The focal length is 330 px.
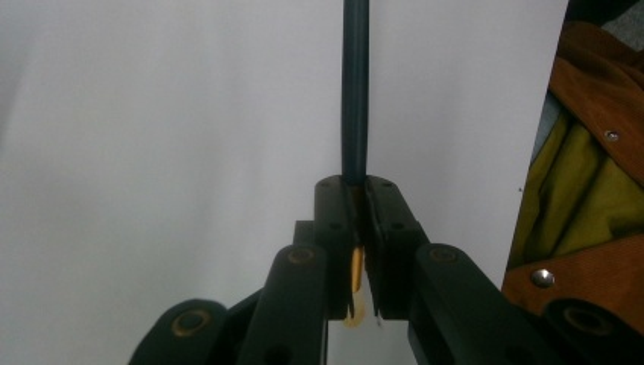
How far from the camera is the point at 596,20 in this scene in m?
0.415

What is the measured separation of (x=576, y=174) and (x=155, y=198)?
301 millimetres

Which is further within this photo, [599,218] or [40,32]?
[599,218]

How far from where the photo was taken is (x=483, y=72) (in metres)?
0.199

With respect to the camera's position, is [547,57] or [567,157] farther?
[567,157]

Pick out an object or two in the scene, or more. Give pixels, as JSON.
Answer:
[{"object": "pencil", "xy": [353, 92]}]

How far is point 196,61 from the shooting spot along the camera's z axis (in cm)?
17.8

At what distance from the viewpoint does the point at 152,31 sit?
0.577 feet

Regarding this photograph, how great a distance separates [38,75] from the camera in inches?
6.57

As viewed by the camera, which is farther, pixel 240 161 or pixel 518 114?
pixel 518 114

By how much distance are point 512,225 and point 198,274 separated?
179 millimetres

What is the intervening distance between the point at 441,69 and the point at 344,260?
0.163m

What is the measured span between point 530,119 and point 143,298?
0.792 feet

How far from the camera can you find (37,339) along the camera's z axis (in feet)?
0.517

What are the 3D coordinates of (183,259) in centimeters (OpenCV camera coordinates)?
(-7.2, 4.0, 16.9)

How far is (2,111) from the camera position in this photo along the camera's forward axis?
0.163 metres

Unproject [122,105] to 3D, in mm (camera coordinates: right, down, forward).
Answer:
(-105, -40, 171)

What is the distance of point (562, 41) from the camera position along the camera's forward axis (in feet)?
1.149
